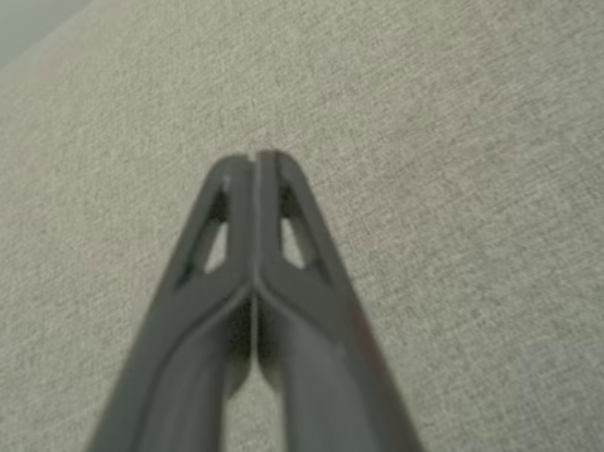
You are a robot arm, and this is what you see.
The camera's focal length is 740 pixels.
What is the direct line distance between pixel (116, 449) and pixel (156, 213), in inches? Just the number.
8.5

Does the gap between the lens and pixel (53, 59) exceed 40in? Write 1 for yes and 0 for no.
0

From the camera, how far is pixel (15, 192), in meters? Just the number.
0.349

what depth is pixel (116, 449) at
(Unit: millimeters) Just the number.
65

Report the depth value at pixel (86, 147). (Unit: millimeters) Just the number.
334

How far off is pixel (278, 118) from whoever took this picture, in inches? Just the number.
10.4

